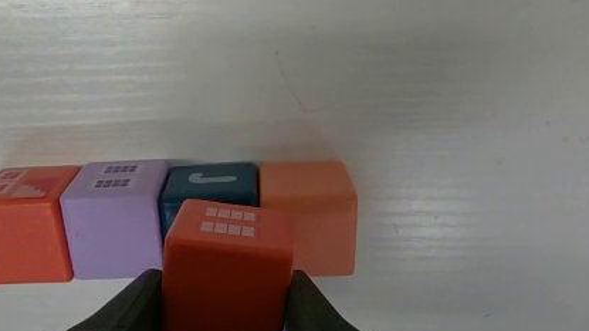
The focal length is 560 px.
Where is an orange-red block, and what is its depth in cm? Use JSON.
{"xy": [227, 254], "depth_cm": 12.8}
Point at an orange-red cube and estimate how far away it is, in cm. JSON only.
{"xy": [312, 191], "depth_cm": 17.0}
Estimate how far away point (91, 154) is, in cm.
19.3
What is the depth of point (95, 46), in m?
0.177
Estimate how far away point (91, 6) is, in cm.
17.2
